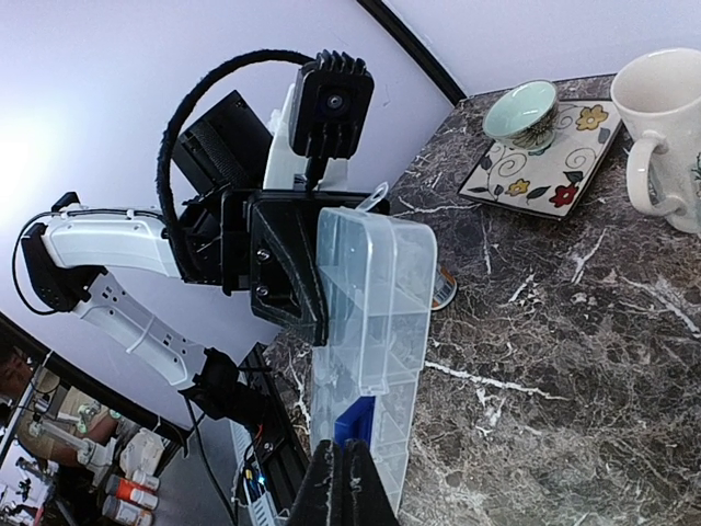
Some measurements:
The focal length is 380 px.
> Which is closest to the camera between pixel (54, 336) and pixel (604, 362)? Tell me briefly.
From the camera's viewpoint, the closer of pixel (54, 336) and pixel (604, 362) is pixel (604, 362).
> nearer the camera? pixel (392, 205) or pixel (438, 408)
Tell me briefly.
From the camera's viewpoint, the closer of pixel (392, 205) and pixel (438, 408) is pixel (438, 408).
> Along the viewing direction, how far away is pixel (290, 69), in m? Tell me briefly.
From where the picture was taken, pixel (290, 69) is about 0.679 metres away.
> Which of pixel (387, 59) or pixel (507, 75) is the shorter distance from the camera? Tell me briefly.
Looking at pixel (387, 59) and pixel (507, 75), the camera sits closer to pixel (507, 75).
